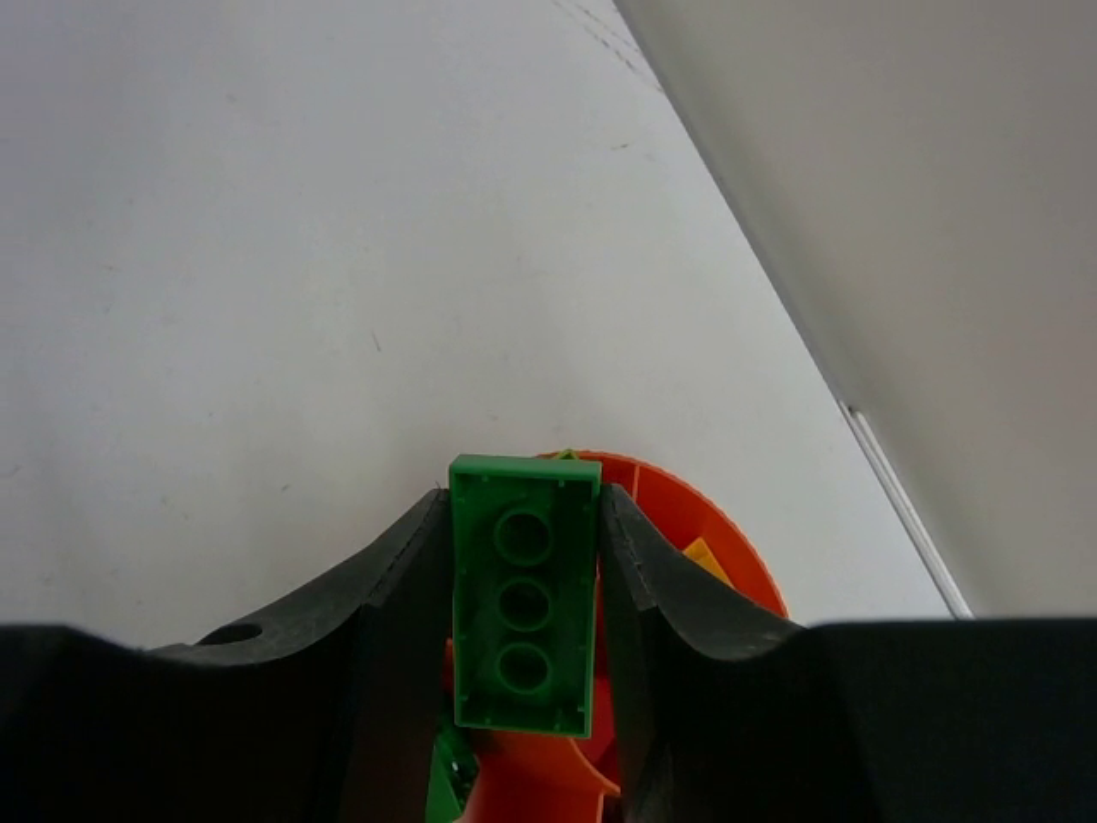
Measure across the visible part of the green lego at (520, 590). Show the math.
Real size ≈ 6.0 cm
Edge pixels: (515, 728), (525, 458)
Size in pixels = √((525 − 515)² + (728 − 458)²) = 270 px
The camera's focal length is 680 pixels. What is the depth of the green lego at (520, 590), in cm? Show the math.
Distance from the camera = focal length × real size ÷ size in pixels = 680 × 6.0 ÷ 270 = 15.1 cm
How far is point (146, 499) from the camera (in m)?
0.258
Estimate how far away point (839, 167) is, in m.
0.437
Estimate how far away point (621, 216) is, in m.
0.425
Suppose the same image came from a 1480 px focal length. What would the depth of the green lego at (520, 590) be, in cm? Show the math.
Distance from the camera = focal length × real size ÷ size in pixels = 1480 × 6.0 ÷ 270 = 32.9 cm
